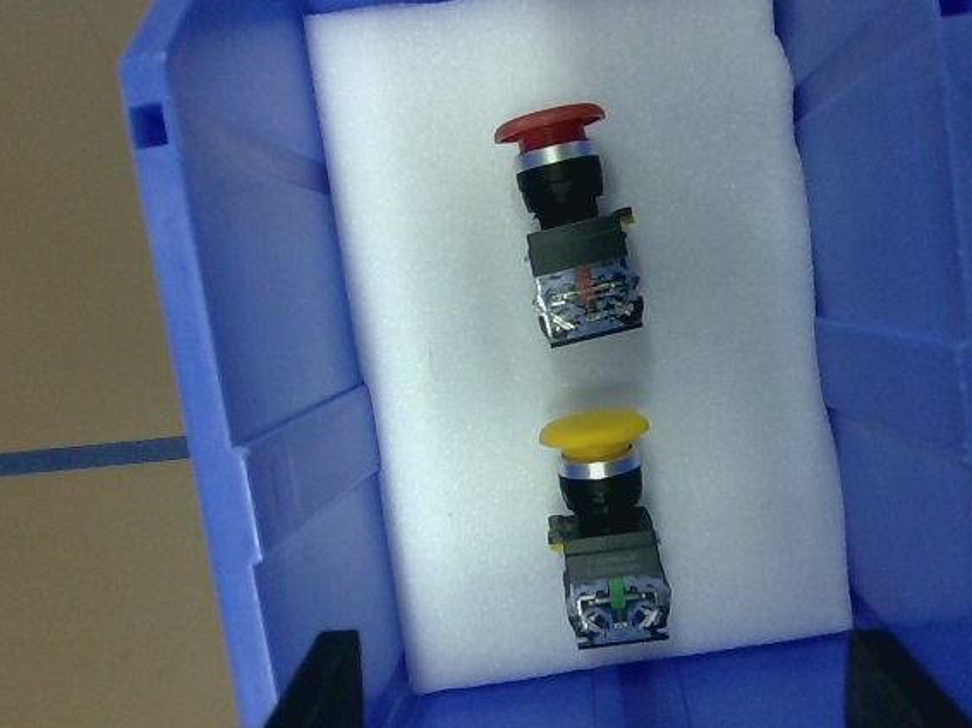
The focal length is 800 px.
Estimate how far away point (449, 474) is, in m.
0.304
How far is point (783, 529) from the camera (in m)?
0.301
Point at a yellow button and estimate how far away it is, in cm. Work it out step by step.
Pixel: (600, 435)
Endpoints: (540, 440), (644, 432)
Size in the image = sqrt((644 - 540)^2 + (440 - 432)^2) = 104 px
True size ≈ 3.6 cm
Distance = focal length * true size / size in the image = 800 * 3.6 / 104 = 27.7 cm
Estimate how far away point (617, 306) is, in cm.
26.8
